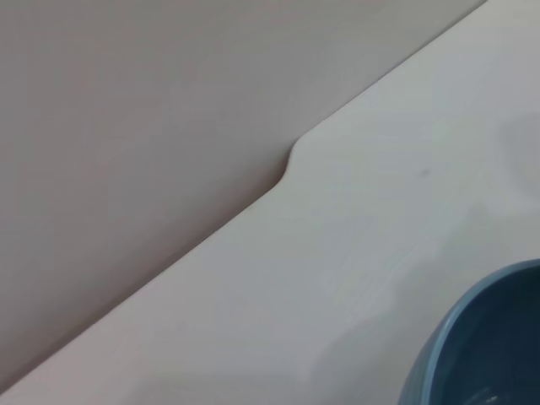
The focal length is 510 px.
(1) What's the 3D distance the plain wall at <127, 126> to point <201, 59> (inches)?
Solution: ~2 in
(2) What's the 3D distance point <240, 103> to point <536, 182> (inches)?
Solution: ~9 in
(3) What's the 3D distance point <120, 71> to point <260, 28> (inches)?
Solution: ~4 in
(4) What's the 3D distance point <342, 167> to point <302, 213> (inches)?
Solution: ~2 in
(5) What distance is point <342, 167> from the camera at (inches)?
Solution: ~16 in
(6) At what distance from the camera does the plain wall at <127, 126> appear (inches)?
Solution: ~11 in
